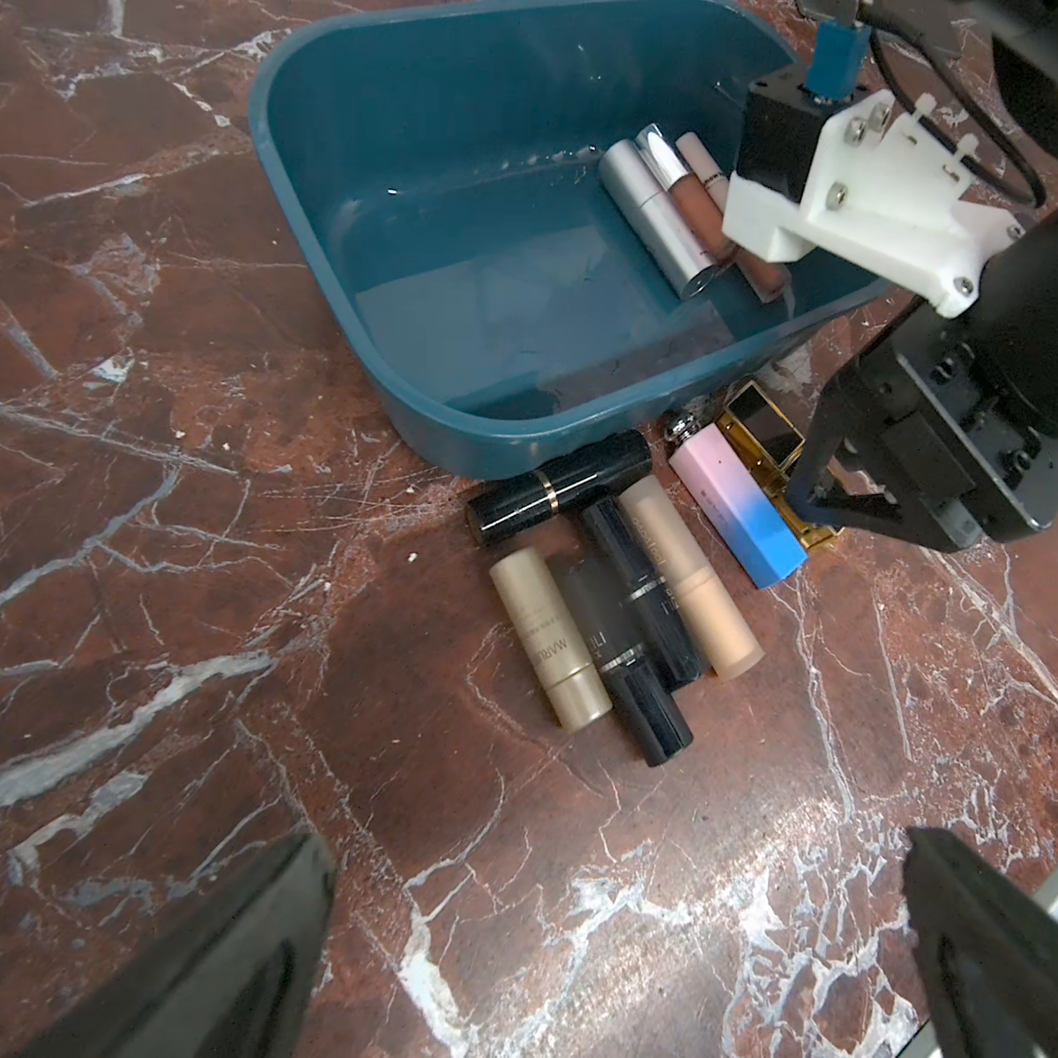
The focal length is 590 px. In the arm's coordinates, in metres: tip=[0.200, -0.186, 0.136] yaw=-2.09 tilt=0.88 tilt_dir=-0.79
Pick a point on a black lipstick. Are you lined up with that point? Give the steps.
Black lipstick: at (559, 489)
Where the gripper would land if lowered straight down: (503, 810)
Error right in the picture ≈ 0.013 m
Error up in the picture ≈ 0.109 m
Picture right, in the arm's axes = (cos(yaw), sin(yaw)) = (cos(-2.09), sin(-2.09)) = (-0.496, -0.868)
Picture up, in the arm's axes = (-sin(yaw), cos(yaw)) = (0.868, -0.496)
Move = error right * picture right + error up * picture up = 0.013 * (-0.496, -0.868) + 0.109 * (0.868, -0.496) = (0.088, -0.065) m
Goal = tip + move = (0.200, -0.186) + (0.088, -0.065) = (0.288, -0.251) m
Distance to move = sqrt(0.088^2 + (-0.065)^2) = 0.109 m
Lined up (within 0.02 m)? 0.109 >= 0.02, so no
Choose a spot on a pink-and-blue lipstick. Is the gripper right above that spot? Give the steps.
Pink-and-blue lipstick: at (737, 509)
Where the gripper would land if lowered straight down: (503, 810)
Error right in the picture ≈ 0.090 m
Error up in the picture ≈ 0.109 m
Picture right, in the arm's axes = (cos(yaw), sin(yaw)) = (cos(-2.09), sin(-2.09)) = (-0.496, -0.868)
Picture up, in the arm's axes = (-sin(yaw), cos(yaw)) = (0.868, -0.496)
Move = error right * picture right + error up * picture up = 0.090 * (-0.496, -0.868) + 0.109 * (0.868, -0.496) = (0.050, -0.132) m
Goal = tip + move = (0.200, -0.186) + (0.050, -0.132) = (0.250, -0.318) m
Distance to move = sqrt(0.050^2 + (-0.132)^2) = 0.141 m
Lined up (within 0.02 m)? 0.141 >= 0.02, so no
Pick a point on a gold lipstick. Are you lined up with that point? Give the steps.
Gold lipstick: at (764, 429)
Where the gripper would land if lowered straight down: (503, 810)
Error right in the picture ≈ 0.108 m
Error up in the picture ≈ 0.149 m
Picture right, in the arm's axes = (cos(yaw), sin(yaw)) = (cos(-2.09), sin(-2.09)) = (-0.496, -0.868)
Picture up, in the arm's axes = (-sin(yaw), cos(yaw)) = (0.868, -0.496)
Move = error right * picture right + error up * picture up = 0.108 * (-0.496, -0.868) + 0.149 * (0.868, -0.496) = (0.076, -0.168) m
Goal = tip + move = (0.200, -0.186) + (0.076, -0.168) = (0.276, -0.354) m
Distance to move = sqrt(0.076^2 + (-0.168)^2) = 0.184 m
Lined up (within 0.02 m)? 0.184 >= 0.02, so no
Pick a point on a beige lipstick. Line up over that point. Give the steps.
Beige lipstick: at (549, 640)
Where the gripper would land if lowered straight down: (503, 810)
Error right in the picture ≈ 0.011 m
Error up in the picture ≈ 0.053 m
Picture right, in the arm's axes = (cos(yaw), sin(yaw)) = (cos(-2.09), sin(-2.09)) = (-0.496, -0.868)
Picture up, in the arm's axes = (-sin(yaw), cos(yaw)) = (0.868, -0.496)
Move = error right * picture right + error up * picture up = 0.011 * (-0.496, -0.868) + 0.053 * (0.868, -0.496) = (0.041, -0.036) m
Goal = tip + move = (0.200, -0.186) + (0.041, -0.036) = (0.241, -0.222) m
Distance to move = sqrt(0.041^2 + (-0.036)^2) = 0.055 m
Lined up before the move (within 0.02 m)? 0.055 >= 0.02, so no
